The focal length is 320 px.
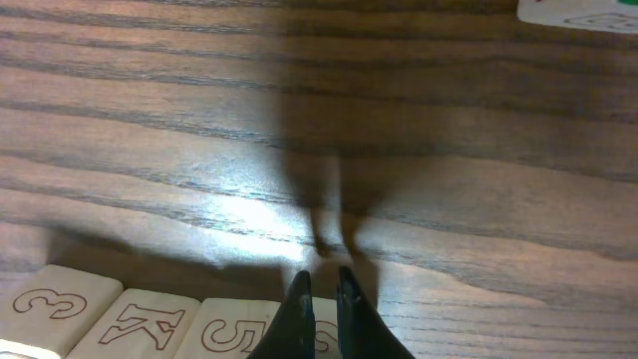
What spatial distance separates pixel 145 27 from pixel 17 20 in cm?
3.6

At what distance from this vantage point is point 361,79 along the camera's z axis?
0.290 feet

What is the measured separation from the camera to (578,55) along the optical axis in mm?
83

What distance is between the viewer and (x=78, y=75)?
9.2 cm

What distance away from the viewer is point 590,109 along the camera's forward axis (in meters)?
0.09

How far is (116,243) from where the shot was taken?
0.11 metres

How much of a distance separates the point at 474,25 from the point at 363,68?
1.17 inches

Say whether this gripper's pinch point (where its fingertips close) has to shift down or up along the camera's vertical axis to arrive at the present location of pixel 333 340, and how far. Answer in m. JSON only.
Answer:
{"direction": "down", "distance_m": 0.017}

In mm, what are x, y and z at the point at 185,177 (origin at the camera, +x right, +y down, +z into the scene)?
(-41, 0, 102)

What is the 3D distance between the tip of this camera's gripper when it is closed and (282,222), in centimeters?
2.5

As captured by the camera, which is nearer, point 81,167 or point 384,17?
point 384,17

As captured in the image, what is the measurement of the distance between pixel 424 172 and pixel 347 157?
2.3 centimetres

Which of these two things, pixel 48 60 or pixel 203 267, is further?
pixel 203 267

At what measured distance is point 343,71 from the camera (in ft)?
0.29

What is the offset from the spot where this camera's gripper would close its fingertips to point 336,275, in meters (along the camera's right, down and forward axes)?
(0.007, -0.001, 0.017)

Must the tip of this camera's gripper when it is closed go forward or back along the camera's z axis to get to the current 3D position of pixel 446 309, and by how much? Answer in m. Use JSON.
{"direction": "forward", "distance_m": 0.019}

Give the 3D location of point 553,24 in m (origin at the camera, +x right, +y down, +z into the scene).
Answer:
(0.058, -0.038, 0.078)

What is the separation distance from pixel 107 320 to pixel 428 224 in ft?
0.36

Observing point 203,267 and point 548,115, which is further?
point 203,267

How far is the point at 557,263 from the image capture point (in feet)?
0.34

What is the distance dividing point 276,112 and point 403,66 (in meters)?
0.04

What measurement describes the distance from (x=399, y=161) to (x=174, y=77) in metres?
0.07

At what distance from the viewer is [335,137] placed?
9.4cm

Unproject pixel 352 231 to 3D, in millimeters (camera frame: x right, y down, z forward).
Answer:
(12, 17, 105)

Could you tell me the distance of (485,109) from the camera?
89mm
